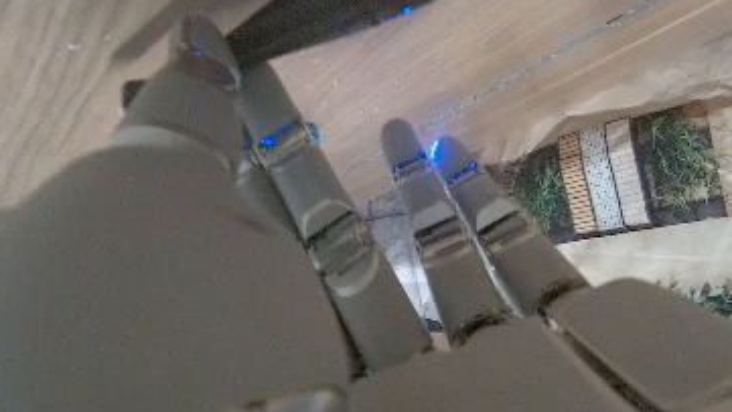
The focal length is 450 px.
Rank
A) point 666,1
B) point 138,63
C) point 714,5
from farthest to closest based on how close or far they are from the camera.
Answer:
1. point 714,5
2. point 666,1
3. point 138,63

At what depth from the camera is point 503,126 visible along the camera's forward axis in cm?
55.6

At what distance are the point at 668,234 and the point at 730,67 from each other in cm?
17.2

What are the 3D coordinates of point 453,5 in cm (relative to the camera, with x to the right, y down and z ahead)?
(3.9, -8.0, 20.3)

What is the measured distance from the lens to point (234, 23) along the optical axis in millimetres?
166

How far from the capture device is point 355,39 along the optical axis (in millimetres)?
205

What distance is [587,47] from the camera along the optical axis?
338 mm

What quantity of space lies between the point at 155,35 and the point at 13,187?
5.68 inches

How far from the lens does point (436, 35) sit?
0.231m

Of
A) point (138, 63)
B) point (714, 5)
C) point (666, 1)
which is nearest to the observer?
point (138, 63)

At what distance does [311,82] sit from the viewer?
0.775 ft

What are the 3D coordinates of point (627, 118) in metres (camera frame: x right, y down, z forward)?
(0.314, -0.095, 0.527)

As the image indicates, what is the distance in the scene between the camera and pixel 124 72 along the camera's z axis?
0.174 metres

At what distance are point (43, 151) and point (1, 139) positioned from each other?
0.021 meters

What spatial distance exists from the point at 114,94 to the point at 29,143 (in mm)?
50

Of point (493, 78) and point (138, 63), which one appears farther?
point (493, 78)

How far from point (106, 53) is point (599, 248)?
1.845ft

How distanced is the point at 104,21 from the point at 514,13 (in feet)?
0.595

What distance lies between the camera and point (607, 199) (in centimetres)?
54.7

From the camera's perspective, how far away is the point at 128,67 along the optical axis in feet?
0.566

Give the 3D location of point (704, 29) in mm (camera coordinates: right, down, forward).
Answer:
(318, -151, 412)
